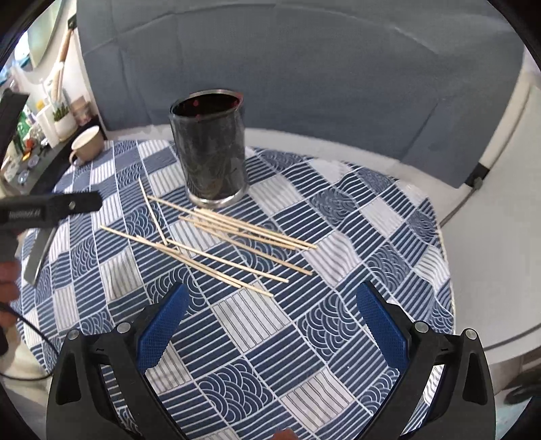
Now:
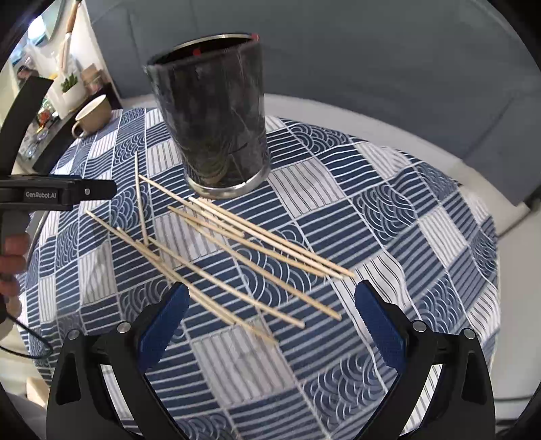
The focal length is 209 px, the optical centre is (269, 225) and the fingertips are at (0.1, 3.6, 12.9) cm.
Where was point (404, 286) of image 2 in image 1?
[354, 251]
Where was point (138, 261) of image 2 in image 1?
[160, 257]
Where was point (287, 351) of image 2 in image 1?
[280, 301]
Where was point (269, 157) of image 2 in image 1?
[247, 177]
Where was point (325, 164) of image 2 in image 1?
[287, 178]
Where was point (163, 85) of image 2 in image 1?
[183, 130]
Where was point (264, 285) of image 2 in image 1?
[257, 259]
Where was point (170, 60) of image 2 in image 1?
[191, 113]
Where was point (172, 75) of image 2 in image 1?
[193, 125]
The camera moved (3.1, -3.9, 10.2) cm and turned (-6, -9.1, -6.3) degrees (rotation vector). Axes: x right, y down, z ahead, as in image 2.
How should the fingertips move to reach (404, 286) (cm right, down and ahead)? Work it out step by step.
Same point in image 1: (354, 251)
Lens distortion: too large to triangulate
Depth: about 18.6 cm
Right of the camera: about 14.8 cm
Down from the camera: about 6.6 cm
From the fingertips = (right, down, depth) - fingertips = (14.8, 6.6, 18.6) - (0.1, 3.6, 12.9) = (14.7, 3.0, 5.7) cm
Between the fingers? no
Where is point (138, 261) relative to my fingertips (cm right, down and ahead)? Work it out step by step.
Same point in image 1: (160, 257)
Lens distortion: too large to triangulate
Depth: about 20.3 cm
Right of the camera: about -15.0 cm
Down from the camera: about 4.1 cm
From the fingertips = (right, down, depth) - fingertips = (-15.0, 4.1, 20.3) - (0.1, 3.6, 12.9) = (-15.1, 0.5, 7.4) cm
Between the fingers? no
